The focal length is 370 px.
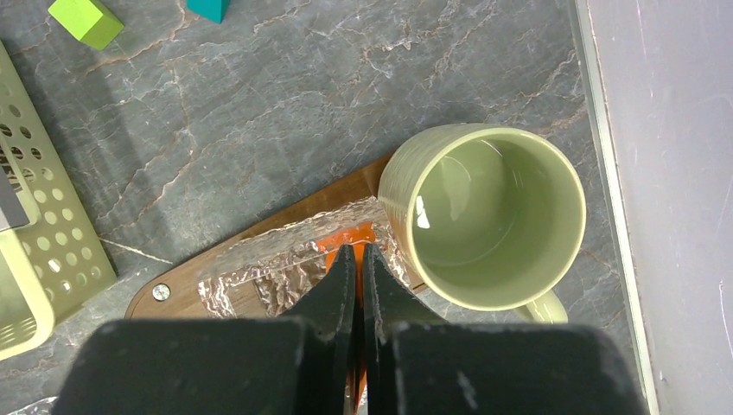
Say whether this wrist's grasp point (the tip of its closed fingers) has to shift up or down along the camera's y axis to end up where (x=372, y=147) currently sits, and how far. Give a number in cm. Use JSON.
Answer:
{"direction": "up", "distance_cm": 6.3}

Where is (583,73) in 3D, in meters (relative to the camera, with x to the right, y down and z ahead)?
(0.170, -0.105, 0.287)

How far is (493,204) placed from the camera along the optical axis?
0.877 feet

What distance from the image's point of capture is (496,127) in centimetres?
17.2

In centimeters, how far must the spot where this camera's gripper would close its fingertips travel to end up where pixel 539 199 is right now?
12.5

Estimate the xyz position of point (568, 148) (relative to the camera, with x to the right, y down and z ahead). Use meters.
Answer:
(0.161, -0.048, 0.295)

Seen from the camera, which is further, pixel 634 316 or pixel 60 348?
pixel 634 316

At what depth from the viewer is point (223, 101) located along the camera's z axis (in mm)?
272

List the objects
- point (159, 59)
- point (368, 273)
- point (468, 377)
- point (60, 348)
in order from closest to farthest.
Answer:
1. point (468, 377)
2. point (368, 273)
3. point (159, 59)
4. point (60, 348)

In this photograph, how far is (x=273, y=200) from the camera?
285mm

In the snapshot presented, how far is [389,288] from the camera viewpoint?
96 millimetres

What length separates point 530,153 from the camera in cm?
19.4

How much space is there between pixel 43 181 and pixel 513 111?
332mm

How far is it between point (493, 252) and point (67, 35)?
1.091 ft

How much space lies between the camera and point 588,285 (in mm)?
313

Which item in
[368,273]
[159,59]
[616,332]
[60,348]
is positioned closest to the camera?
[368,273]

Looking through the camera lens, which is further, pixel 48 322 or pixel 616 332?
pixel 616 332

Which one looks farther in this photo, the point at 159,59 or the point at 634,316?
the point at 634,316

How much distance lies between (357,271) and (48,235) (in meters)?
0.22

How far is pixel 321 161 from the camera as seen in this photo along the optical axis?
0.28 m

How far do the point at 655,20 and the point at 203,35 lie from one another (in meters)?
0.33

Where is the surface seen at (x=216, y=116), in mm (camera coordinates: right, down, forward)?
(-109, -68, 274)

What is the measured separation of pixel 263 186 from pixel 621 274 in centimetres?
30.7

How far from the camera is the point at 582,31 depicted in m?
0.30

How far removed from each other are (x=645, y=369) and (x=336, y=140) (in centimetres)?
35.5

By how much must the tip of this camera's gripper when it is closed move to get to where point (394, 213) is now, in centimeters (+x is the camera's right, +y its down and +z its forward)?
(1.8, -1.4, 5.2)

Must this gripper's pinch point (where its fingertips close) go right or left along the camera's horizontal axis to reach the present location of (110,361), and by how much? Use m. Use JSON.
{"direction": "left", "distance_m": 0.020}
